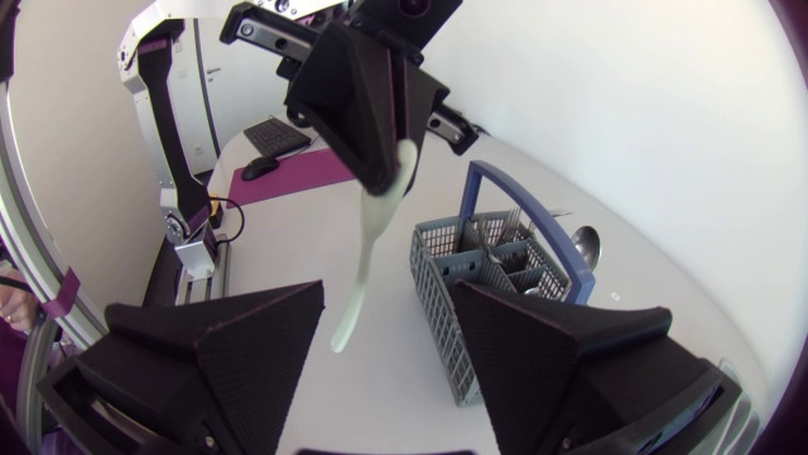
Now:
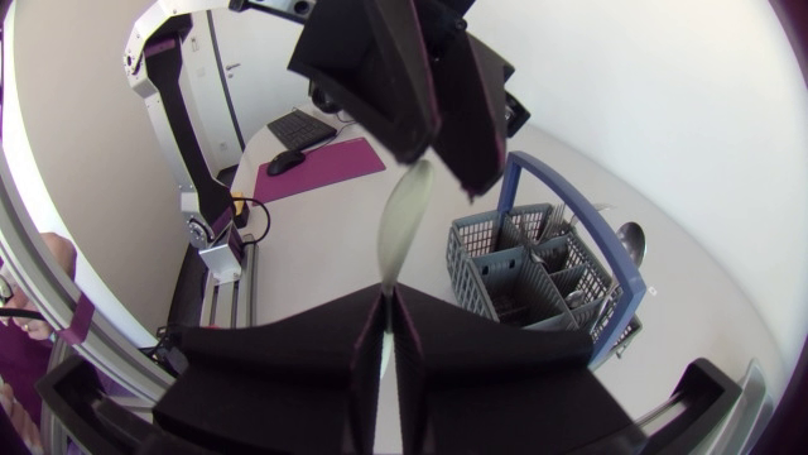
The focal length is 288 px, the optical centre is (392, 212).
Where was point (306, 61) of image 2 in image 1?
moved
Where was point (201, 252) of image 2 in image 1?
[177, 247]
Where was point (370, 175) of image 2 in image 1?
[339, 183]
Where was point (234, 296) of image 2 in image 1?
[207, 292]
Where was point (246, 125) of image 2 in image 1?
[222, 131]
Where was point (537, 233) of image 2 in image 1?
[498, 238]
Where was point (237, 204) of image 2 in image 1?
[213, 204]
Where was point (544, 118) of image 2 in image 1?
[512, 133]
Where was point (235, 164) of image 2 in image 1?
[210, 169]
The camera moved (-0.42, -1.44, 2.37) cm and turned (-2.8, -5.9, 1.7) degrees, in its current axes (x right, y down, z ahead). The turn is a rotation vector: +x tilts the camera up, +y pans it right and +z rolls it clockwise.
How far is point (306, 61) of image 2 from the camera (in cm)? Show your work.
In image 1: it moved, so can't triangulate
Estimated depth: about 9.9 cm
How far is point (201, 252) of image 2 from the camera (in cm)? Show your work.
In image 1: (177, 247)
Lens distortion: too large to triangulate
Estimated depth: about 38.4 cm
